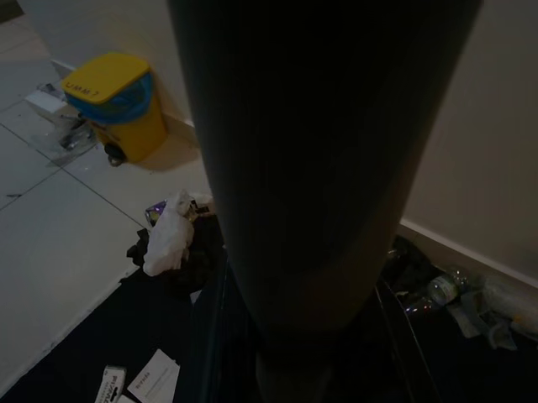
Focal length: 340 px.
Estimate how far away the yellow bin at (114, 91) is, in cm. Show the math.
Physical size ≈ 25.7 cm
Edge pixels: (92, 61), (156, 147)
Size in pixels = √((156 − 92)² + (147 − 61)²) = 107 px
Distance = focal length × physical size ÷ size in pixels = 340 × 25.7 ÷ 107 = 81.7 cm
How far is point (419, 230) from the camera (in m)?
0.601
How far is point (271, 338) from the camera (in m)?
0.066
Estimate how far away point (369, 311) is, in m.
0.068
